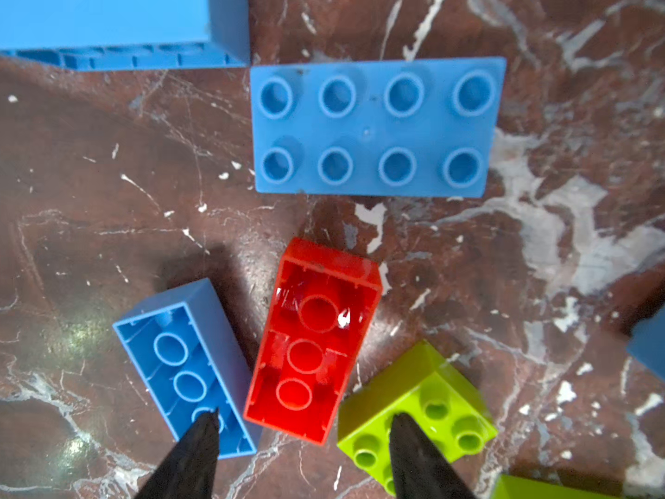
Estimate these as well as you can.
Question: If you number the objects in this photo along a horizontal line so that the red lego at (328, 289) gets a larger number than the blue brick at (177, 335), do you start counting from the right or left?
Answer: left

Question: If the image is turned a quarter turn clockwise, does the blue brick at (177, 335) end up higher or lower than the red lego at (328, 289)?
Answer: higher

